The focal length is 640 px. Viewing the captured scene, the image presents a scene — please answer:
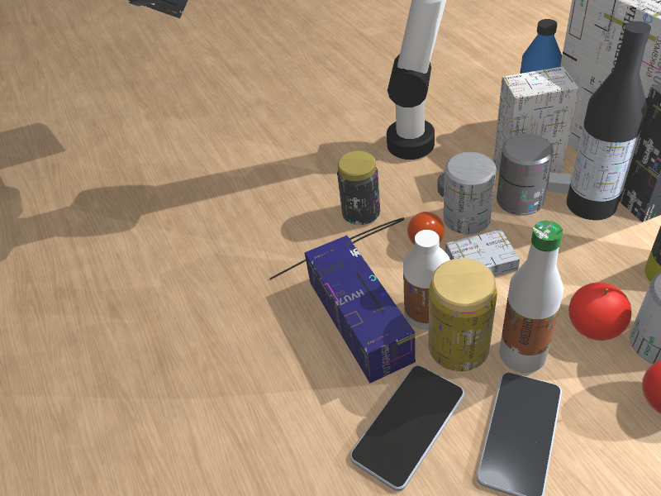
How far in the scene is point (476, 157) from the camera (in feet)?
3.13

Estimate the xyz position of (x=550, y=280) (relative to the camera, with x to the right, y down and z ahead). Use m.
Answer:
(0.244, 0.036, 0.710)

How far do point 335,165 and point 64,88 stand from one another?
2.281ft

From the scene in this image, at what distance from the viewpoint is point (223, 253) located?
3.370ft

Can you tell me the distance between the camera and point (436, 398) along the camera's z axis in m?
0.80

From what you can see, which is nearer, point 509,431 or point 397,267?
point 509,431

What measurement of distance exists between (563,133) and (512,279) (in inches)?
14.72

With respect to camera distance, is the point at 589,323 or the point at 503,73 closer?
the point at 589,323

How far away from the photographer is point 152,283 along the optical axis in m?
1.00

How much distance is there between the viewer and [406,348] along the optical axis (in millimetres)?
819

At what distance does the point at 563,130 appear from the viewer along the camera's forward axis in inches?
39.54

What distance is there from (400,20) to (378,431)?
3.385 feet

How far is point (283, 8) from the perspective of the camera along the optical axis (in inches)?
62.23

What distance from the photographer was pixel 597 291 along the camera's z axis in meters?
0.82

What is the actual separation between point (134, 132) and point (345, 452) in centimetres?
80.9

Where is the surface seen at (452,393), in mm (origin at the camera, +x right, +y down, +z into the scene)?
(153, 183, 806)

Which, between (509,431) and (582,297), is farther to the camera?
(582,297)

